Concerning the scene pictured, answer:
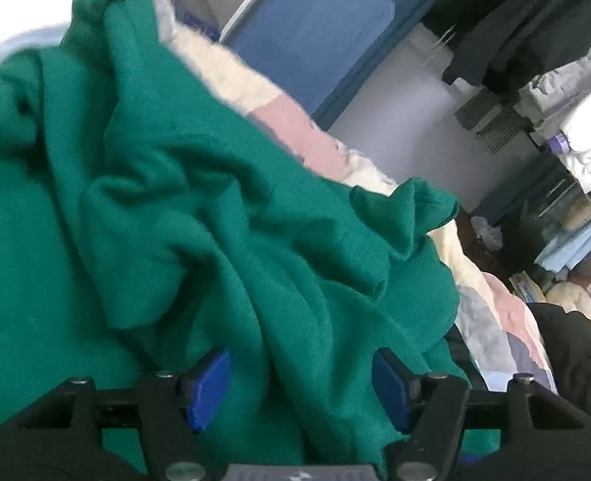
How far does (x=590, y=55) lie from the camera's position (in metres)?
1.128

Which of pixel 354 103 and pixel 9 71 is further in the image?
pixel 354 103

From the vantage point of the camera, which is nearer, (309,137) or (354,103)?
(309,137)

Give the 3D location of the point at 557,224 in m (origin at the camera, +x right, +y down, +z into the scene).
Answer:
(1.164, -0.092, 1.452)

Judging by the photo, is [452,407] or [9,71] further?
[9,71]

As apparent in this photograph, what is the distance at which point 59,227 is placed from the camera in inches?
7.52

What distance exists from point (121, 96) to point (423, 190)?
0.330m

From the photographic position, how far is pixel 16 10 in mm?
260

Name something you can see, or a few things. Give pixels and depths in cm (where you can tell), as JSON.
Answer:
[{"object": "large green garment", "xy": [156, 209]}, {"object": "patchwork quilt", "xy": [281, 113], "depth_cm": 61.8}, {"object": "blue mat", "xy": [308, 24], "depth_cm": 113.0}]

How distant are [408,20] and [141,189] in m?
2.028

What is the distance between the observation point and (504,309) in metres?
0.664

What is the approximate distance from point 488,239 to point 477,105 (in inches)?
28.24

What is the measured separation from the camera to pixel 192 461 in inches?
2.46

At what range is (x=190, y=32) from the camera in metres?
0.574

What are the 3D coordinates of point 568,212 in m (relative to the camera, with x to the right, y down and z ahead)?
(1.168, -0.142, 1.368)

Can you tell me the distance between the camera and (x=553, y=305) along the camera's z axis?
0.823 m

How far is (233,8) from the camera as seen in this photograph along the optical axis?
1.112m

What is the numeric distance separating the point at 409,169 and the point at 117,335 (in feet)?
7.477
